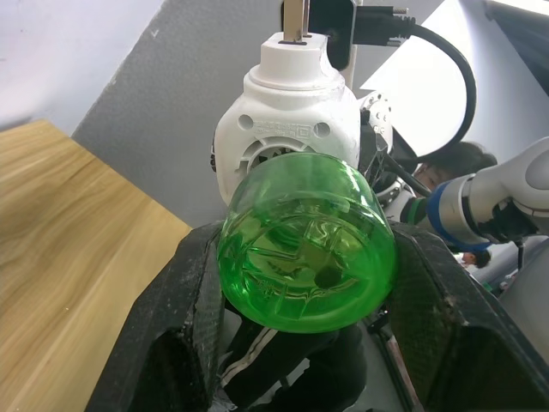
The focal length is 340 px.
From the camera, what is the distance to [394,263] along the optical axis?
0.261 feet

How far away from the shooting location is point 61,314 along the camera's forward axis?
289 mm

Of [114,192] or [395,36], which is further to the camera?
[114,192]

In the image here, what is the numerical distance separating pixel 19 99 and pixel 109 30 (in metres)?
0.167

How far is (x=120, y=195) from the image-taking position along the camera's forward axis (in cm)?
48.2

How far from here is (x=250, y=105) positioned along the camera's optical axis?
0.377 feet

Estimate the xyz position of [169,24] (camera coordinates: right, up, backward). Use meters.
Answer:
(-0.188, 0.318, -0.602)

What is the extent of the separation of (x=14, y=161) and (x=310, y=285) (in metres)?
0.427

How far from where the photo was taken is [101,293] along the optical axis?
0.334 metres

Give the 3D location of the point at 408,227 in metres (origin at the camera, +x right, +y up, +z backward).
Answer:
(0.033, -0.006, -0.083)

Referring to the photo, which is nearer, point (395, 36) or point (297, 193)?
point (297, 193)

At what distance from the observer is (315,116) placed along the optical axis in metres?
0.107

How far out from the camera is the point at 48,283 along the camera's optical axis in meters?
0.300

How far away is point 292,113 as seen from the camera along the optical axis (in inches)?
4.34

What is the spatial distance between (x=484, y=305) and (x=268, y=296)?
0.048 m

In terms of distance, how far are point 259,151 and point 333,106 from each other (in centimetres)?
3.0

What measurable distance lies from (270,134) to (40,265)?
0.979 feet

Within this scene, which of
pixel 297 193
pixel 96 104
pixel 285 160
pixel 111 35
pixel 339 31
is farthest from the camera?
pixel 96 104

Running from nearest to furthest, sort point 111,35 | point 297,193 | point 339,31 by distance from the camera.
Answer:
point 297,193
point 339,31
point 111,35

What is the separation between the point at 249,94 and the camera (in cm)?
11.7

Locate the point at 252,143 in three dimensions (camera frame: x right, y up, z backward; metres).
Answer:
(-0.008, 0.021, -0.123)

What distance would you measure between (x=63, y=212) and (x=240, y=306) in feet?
1.208

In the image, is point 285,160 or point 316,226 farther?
point 285,160
